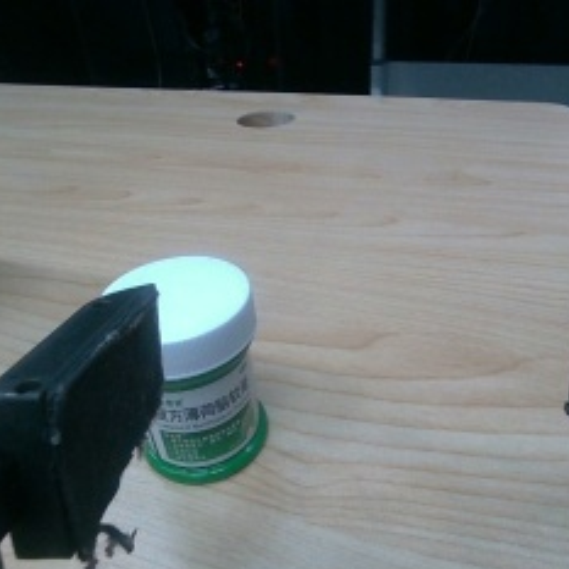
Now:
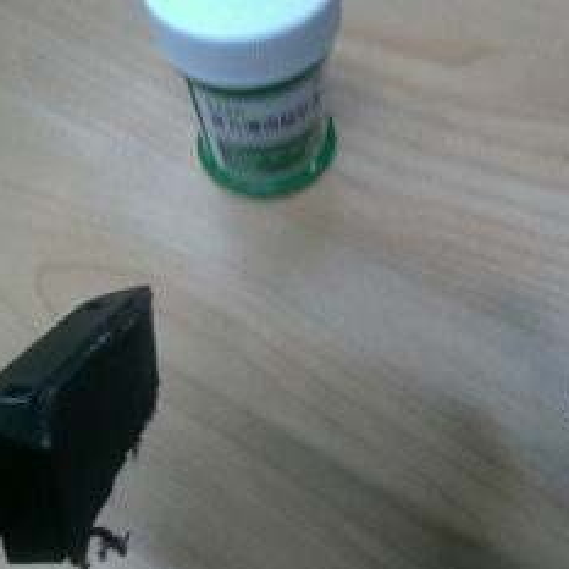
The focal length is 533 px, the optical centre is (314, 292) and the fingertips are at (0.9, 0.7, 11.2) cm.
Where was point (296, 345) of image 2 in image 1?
out of view
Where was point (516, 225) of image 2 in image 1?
[441, 468]
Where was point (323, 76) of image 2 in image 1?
[249, 369]
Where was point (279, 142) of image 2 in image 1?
[216, 423]
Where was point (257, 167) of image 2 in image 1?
[199, 452]
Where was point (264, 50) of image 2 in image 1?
[196, 347]
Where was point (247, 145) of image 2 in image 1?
[188, 430]
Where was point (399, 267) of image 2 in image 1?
[344, 526]
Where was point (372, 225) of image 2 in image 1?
[312, 491]
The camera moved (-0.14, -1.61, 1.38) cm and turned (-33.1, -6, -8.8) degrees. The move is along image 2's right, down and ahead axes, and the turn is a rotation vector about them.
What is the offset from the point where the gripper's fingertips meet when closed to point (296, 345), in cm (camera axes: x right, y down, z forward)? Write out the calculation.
Same point in image 1: out of view, so can't triangulate
Depth ≈ 12.9 cm
Right of the camera = (x − centre x) × depth ÷ focal length = (296 − 314) × 12.9 ÷ 533 = -0.4 cm
Down from the camera = (y − centre y) × depth ÷ focal length = (345 − 292) × 12.9 ÷ 533 = 1.3 cm
Offset = (right, down, depth) − fingertips = (-0.4, 1.3, 12.9) − (0.9, 0.7, 11.2) = (-1.3, 0.6, 1.7) cm
Between the fingers? maybe
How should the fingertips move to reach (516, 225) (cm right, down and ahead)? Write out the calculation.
Same point in image 1: (441, 468)
Lens distortion: small
Corrected for the turn = (441, 468) rotated by (33.1, 6, 8.8) degrees = (494, 175)
Shift in y = 175 − 225 = -50 px
Pixels from centre = 175 − 292 = -117 px
Depth = (focal length × move down − pixels from centre × move ahead) ÷ shift = (533 × (-1.61) − (-117) × 1.38) ÷ (-50) = (-858.13 − (-161.46)) ÷ (-50) = -696.67 ÷ (-50) = 13.9 cm
Right of the camera = (x − centre x) × depth ÷ focal length = (516 − 314) × 13.9 ÷ 533 = 5.3 cm
Down from the camera = (y − centre y) × depth ÷ focal length = (225 − 292) × 13.9 ÷ 533 = -1.7 cm
Offset = (right, down, depth) − fingertips = (5.3, -1.7, 13.9) − (0.9, 0.7, 11.2) = (4.4, -2.4, 2.7) cm
Between the fingers? no
